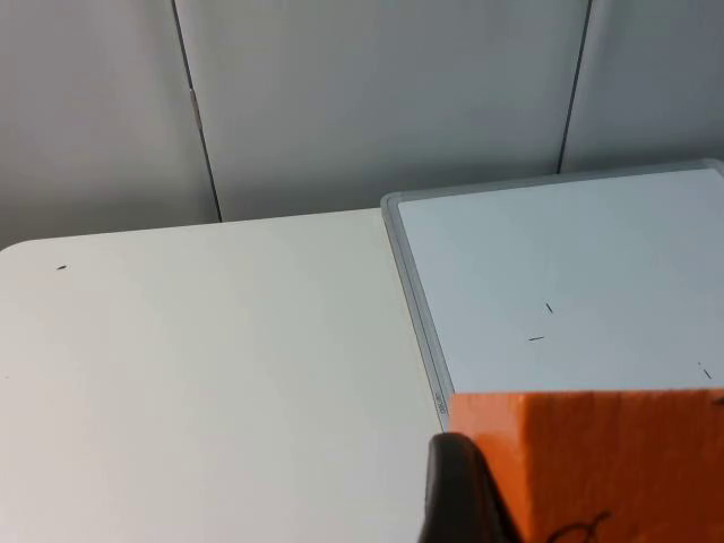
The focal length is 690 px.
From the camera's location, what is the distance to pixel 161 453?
0.543 meters

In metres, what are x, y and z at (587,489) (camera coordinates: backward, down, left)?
(-0.097, 0.028, -0.031)

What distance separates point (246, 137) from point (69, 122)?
7.13 inches

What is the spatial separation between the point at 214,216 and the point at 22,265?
0.212 m

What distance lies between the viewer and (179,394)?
0.586m

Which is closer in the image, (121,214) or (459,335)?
(459,335)

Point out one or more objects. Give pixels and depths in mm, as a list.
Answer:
- orange cube [588, 464]: 97 mm

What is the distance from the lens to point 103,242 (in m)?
0.750

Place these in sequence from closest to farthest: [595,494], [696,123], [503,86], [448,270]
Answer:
[595,494], [448,270], [503,86], [696,123]

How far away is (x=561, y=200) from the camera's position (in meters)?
0.760

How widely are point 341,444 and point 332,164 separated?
1.194 feet

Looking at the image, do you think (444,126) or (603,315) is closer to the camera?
(603,315)

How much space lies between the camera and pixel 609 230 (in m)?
0.718

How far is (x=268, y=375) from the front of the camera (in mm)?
599

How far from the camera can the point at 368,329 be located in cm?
63.4

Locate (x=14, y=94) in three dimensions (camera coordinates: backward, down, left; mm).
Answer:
(-705, -191, 354)

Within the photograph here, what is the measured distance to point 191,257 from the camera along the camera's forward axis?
0.725 m

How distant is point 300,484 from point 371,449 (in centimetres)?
6.1
